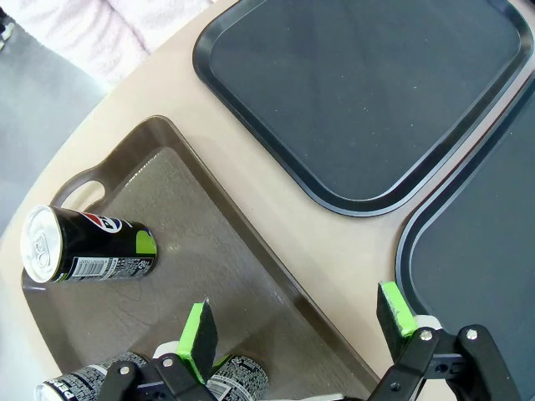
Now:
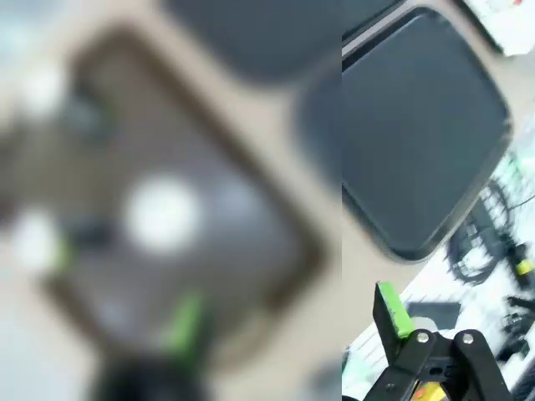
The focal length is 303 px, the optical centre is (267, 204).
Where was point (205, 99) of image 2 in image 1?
[273, 232]
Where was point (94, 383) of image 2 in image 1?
out of view
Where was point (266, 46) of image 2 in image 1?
[360, 149]
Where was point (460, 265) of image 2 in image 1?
out of view
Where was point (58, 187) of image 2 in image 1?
[100, 311]
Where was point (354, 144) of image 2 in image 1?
[474, 295]
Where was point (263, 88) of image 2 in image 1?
[356, 217]
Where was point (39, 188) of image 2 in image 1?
[81, 305]
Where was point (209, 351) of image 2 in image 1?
out of view
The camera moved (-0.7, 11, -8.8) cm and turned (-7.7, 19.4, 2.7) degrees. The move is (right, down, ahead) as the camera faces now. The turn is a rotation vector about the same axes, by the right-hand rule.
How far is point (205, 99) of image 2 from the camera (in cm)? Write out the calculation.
In image 1: (273, 232)
Lens distortion: too large to triangulate
Estimated depth ≈ 32.5 cm
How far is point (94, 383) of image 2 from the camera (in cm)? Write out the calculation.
In image 1: out of view, so can't triangulate
Estimated depth ≈ 30.2 cm
